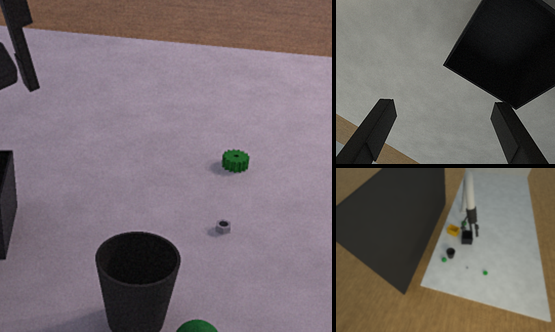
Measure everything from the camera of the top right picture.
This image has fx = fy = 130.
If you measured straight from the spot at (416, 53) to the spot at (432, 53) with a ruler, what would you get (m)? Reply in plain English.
The distance of the spot at (416, 53) from the spot at (432, 53) is about 0.033 m.
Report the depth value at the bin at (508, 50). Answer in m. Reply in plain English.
The distance between the lens and the bin at (508, 50) is 0.191 m.
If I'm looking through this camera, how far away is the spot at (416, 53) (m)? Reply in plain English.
Along the camera's viewing axis, the spot at (416, 53) is 0.241 m out.
